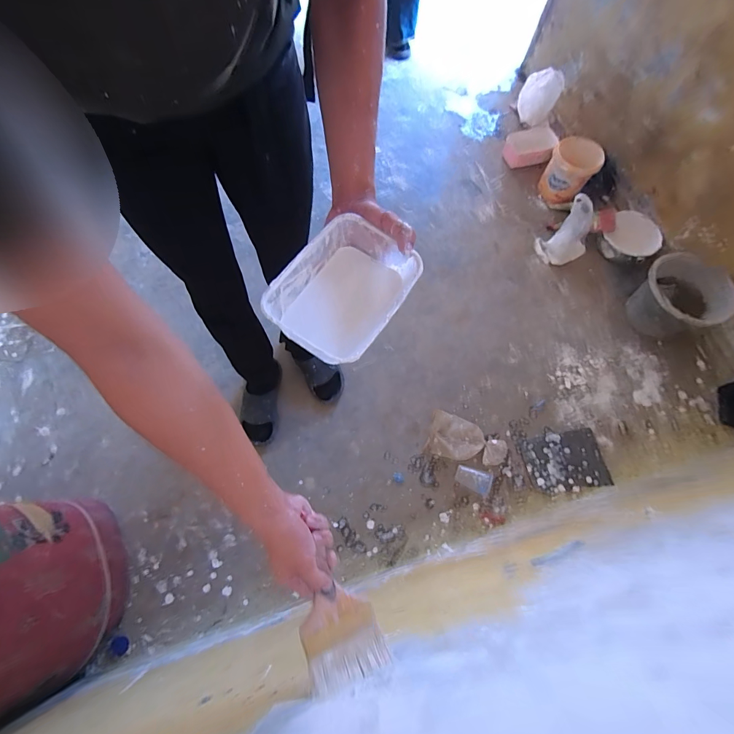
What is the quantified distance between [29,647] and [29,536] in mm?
204

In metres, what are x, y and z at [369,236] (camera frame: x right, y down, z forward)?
(0.002, -0.158, 0.436)

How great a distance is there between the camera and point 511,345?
1.237 meters

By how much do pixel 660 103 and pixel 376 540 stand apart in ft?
5.277

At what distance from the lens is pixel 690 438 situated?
117.4 cm

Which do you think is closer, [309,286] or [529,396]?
[309,286]

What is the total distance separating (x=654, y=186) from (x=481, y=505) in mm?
1231

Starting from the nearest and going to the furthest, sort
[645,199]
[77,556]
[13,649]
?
[13,649] → [77,556] → [645,199]

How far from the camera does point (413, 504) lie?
3.408 ft

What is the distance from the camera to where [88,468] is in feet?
3.346

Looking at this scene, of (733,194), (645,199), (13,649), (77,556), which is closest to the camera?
(13,649)

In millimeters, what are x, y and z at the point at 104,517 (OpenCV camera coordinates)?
(-708, 405, 926)

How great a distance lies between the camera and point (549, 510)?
1.060m

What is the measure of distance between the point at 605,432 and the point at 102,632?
146.7 cm

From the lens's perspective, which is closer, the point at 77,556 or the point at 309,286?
the point at 309,286

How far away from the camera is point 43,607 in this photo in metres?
0.686

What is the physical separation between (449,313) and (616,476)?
27.40 inches

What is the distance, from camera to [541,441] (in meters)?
1.131

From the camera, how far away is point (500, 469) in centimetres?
108.5

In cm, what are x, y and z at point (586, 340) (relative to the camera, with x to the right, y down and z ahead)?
(73.7, -9.0, 126.3)

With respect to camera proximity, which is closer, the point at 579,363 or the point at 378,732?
the point at 378,732

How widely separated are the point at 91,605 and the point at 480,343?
50.18 inches

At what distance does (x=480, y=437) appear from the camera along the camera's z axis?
1101mm
